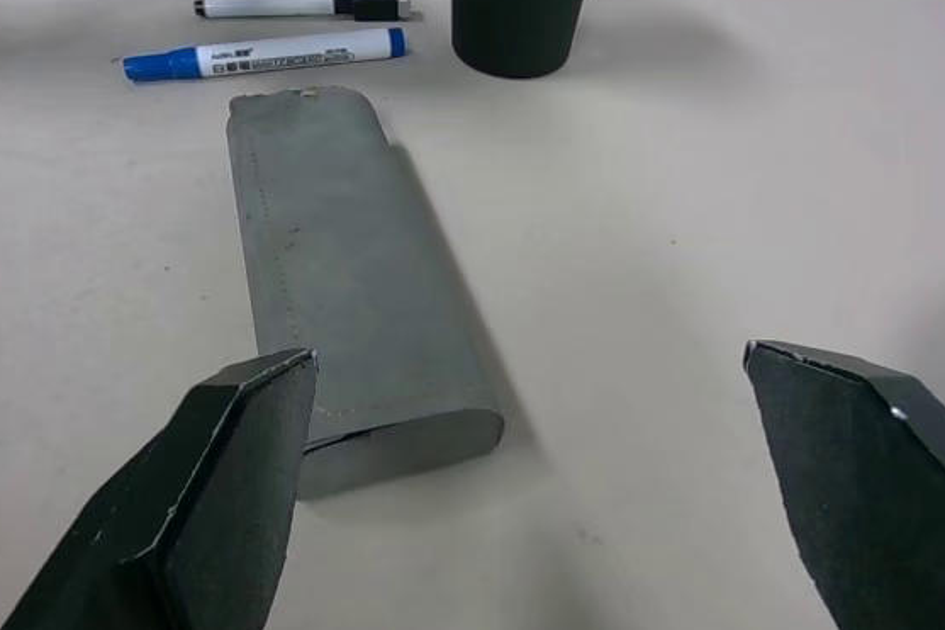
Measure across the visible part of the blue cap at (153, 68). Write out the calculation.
True span ~ 3.0 cm
Edges: (126, 73), (196, 61)
Apparent span = sqrt((196 - 126)**2 + (73 - 61)**2) = 71 px
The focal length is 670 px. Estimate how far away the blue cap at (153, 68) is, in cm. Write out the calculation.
Distance = focal length * true span / apparent span = 670 * 3.0 / 71 = 28.3 cm
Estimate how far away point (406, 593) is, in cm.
16.0
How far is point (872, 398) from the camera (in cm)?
7.4
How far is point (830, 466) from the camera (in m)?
0.08
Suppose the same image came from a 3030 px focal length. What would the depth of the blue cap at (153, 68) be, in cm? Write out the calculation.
Distance = focal length * true span / apparent span = 3030 * 3.0 / 71 = 128.0 cm
